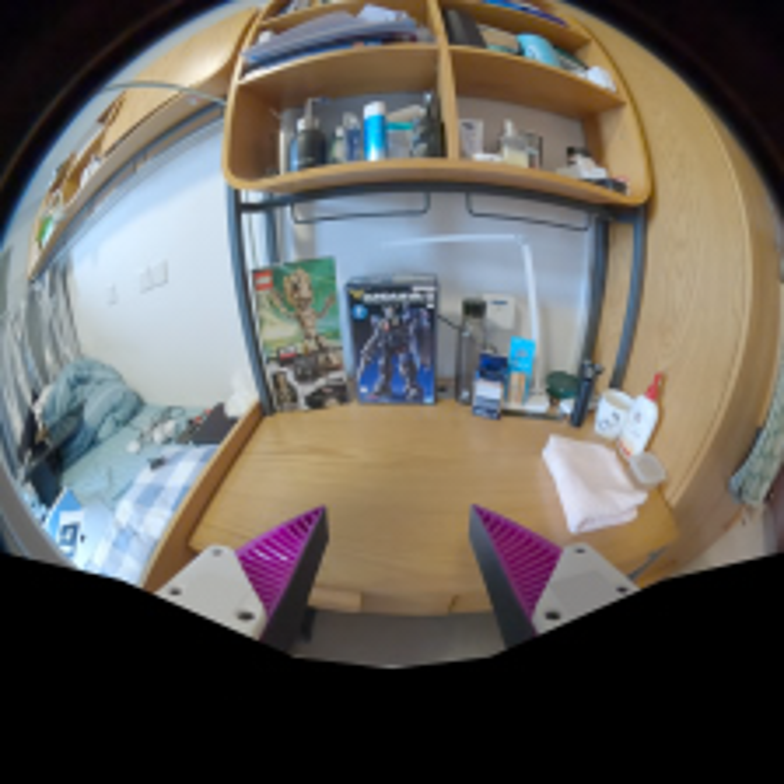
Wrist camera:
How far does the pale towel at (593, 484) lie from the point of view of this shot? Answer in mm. About 427mm.
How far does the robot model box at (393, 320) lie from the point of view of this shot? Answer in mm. About 645mm.
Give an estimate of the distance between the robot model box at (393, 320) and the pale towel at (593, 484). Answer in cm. About 51.4cm.
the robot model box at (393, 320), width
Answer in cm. About 18.7cm.
